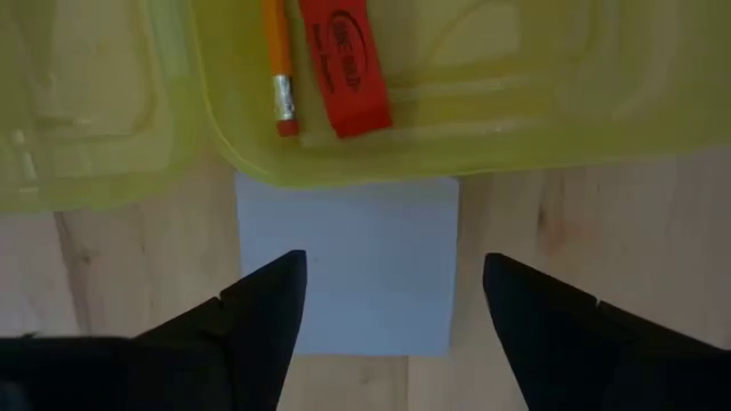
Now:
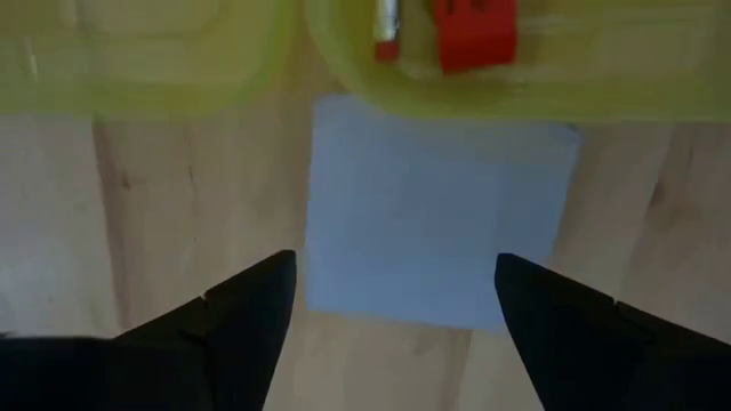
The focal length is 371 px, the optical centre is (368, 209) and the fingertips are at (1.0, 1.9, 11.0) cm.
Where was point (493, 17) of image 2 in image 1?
[367, 92]
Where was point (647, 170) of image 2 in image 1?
[527, 204]
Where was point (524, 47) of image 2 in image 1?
[398, 115]
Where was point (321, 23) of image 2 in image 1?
[227, 116]
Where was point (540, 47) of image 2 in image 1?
[413, 113]
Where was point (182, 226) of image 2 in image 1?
[138, 289]
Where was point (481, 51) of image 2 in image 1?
[363, 122]
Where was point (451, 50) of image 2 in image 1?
[339, 122]
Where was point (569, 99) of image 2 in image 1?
[445, 154]
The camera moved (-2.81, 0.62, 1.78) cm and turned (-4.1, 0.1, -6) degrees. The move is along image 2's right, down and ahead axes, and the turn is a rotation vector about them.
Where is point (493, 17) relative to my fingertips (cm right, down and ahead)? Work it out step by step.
In image 1: (367, 92)
Lens distortion: small
With the camera's turn undone = (367, 92) rotated by (4.1, -0.1, 6) degrees = (380, 63)
Parallax in x = 380 - 493 = -113 px
Pixels from centre = 380 - 368 = 12 px
Depth = (focal length * move right - pixels from centre * move ahead) / parallax = (371 * (-2.81) - 12 * 1.78) / (-113) = (-1042.51 - 21.36) / (-113) = -1063.87 / (-113) = 9.4 cm
Right of the camera = (x - centre x) * depth / focal length = (493 - 368) * 9.4 / 371 = 3.2 cm
Down from the camera = (y - centre y) * depth / focal length = (17 - 209) * 9.4 / 371 = -4.9 cm
Offset = (right, down, depth) - fingertips = (3.2, -4.9, 9.4) - (1.0, 1.9, 11.0) = (2.2, -6.8, -1.6) cm
If I closed now, would that point be between the fingertips? no
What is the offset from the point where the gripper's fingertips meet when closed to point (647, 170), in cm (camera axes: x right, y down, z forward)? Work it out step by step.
In image 1: (527, 204)
Lens distortion: small
With the camera's turn undone = (527, 204) rotated by (4.1, -0.1, 6) degrees = (528, 194)
Parallax in x = 528 - 647 = -119 px
Pixels from centre = 528 - 368 = 160 px
Depth = (focal length * move right - pixels from centre * move ahead) / parallax = (371 * (-2.81) - 160 * 1.78) / (-119) = (-1042.51 - 284.8) / (-119) = -1327.31 / (-119) = 11.2 cm
Right of the camera: about 8.6 cm
Down from the camera: about -1.2 cm
Offset = (right, down, depth) - fingertips = (8.6, -1.2, 11.2) - (1.0, 1.9, 11.0) = (7.6, -3.1, 0.2) cm
If I closed now, would that point be between the fingertips? no
